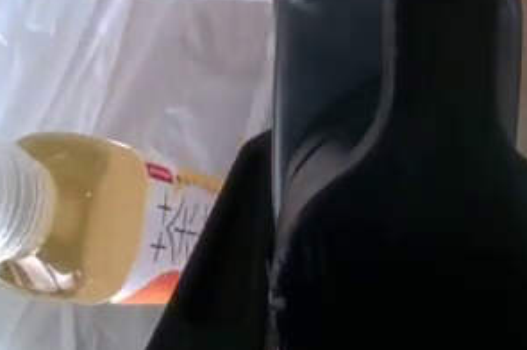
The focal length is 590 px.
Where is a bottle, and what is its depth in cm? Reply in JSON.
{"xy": [54, 208], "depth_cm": 18.5}
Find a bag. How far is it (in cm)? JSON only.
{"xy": [93, 22], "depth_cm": 30.0}
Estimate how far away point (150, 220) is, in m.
0.216
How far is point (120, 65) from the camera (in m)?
0.326
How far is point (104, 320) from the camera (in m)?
0.343
